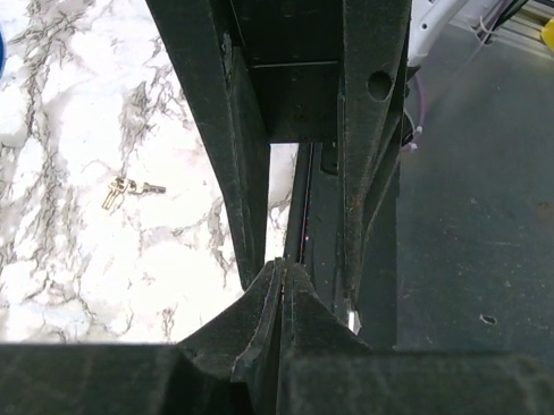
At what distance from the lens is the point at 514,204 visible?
65.2cm

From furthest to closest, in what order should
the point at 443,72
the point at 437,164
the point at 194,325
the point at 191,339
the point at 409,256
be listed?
the point at 443,72
the point at 437,164
the point at 409,256
the point at 194,325
the point at 191,339

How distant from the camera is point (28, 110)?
513 millimetres

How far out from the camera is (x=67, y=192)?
0.488m

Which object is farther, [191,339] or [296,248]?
[296,248]

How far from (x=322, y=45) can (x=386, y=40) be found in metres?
0.035

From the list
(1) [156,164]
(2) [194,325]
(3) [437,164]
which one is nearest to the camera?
(2) [194,325]

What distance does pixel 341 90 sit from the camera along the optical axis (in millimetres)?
156

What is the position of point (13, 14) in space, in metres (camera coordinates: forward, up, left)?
(0.557, 0.233, 0.318)

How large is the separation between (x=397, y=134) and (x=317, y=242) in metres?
0.352

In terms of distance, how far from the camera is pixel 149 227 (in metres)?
0.496

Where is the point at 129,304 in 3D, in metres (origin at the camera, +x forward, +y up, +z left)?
(0.459, -0.099, 0.149)

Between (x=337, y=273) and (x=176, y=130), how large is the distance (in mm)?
262

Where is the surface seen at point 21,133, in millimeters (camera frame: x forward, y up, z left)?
(501, 81, 279)

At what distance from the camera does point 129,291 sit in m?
0.464

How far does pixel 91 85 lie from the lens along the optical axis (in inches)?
21.53

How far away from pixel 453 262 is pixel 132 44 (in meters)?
0.508

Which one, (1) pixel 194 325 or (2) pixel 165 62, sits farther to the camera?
(2) pixel 165 62

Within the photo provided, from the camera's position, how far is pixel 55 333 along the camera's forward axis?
1.416ft

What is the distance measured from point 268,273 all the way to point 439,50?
2.402ft

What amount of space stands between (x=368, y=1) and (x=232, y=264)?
1.315 ft

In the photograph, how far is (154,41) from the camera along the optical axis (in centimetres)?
59.7
